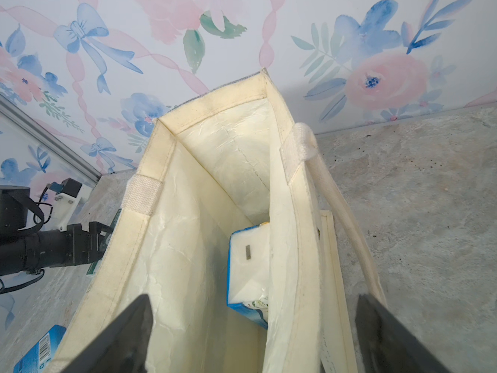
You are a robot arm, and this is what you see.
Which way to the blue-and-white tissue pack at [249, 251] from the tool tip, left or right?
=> Left
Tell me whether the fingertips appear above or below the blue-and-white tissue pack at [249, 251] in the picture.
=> Below
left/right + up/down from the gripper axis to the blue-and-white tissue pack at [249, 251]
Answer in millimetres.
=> Left 16 millimetres, then down 158 millimetres
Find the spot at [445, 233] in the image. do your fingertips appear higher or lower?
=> Lower
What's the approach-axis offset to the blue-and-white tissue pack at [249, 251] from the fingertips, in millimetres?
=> 190 millimetres
